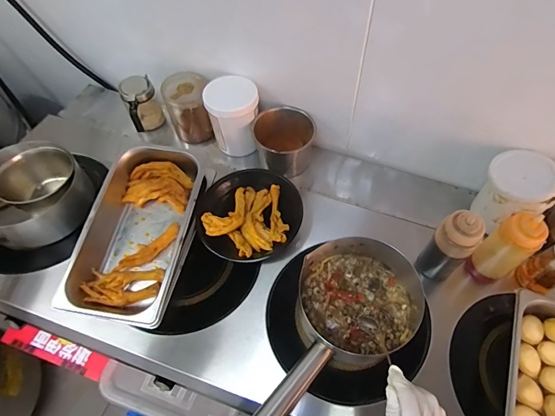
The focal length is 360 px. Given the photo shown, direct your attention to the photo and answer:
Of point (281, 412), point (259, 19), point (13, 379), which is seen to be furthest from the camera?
point (259, 19)

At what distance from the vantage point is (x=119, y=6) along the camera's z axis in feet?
3.89

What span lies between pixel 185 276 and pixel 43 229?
0.29 meters

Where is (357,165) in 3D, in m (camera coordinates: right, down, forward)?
(0.198, -0.103, 0.854)

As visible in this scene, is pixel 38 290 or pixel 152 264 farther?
pixel 38 290

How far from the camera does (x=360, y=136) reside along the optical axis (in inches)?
33.05

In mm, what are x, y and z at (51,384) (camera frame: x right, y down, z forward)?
(-805, 640, 1355)

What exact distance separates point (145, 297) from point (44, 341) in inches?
19.26

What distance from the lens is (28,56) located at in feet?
3.69

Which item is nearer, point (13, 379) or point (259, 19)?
point (13, 379)

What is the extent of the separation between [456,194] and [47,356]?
107.2 centimetres

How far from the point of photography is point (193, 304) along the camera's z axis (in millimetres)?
667

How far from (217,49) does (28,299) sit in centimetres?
102.9

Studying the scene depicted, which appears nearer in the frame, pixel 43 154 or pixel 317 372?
pixel 317 372

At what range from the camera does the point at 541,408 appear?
1.676 feet

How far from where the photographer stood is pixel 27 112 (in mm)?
1172

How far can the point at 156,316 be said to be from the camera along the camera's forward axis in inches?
22.92

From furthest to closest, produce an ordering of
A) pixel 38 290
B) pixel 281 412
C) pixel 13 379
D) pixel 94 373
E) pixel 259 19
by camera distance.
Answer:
1. pixel 259 19
2. pixel 13 379
3. pixel 94 373
4. pixel 38 290
5. pixel 281 412

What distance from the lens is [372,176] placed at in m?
0.85

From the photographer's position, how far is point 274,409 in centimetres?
47.7

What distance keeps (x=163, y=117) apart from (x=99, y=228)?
1.172ft

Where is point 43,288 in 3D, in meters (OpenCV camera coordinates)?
(-0.473, 0.166, 0.775)

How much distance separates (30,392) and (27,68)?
101.6cm
